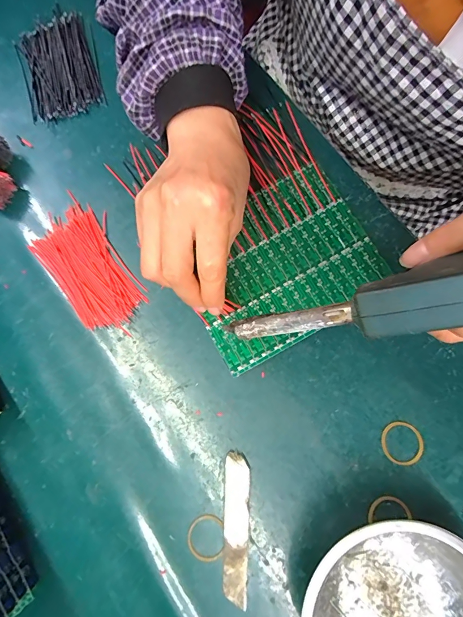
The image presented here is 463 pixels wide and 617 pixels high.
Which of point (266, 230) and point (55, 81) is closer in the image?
point (266, 230)

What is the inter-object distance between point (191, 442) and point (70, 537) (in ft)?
0.375

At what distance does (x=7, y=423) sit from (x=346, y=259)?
306 mm

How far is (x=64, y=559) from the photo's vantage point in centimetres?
26.7

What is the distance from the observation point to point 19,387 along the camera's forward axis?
0.966 feet

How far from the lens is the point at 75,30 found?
1.138ft

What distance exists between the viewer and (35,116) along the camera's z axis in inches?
13.16

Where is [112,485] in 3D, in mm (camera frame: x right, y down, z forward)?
(-93, 138, 276)

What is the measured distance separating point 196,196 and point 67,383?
0.628 ft

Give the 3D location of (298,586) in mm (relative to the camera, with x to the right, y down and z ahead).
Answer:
(48, 202, 258)

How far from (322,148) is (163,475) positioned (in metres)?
0.303

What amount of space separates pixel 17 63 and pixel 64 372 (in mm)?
302

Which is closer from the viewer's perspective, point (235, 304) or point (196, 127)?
point (196, 127)

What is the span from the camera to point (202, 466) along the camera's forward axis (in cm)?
27.5

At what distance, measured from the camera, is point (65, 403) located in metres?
0.290

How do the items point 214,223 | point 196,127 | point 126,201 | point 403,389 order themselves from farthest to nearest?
point 126,201 > point 403,389 > point 196,127 > point 214,223

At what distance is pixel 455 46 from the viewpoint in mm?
208

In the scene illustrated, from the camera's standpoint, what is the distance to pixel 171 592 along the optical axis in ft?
0.852

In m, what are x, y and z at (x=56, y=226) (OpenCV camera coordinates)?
(-0.155, -0.073, 0.314)

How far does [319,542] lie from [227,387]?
0.132 metres

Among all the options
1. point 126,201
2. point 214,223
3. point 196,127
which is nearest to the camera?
point 214,223

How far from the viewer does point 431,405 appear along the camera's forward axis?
0.276 meters
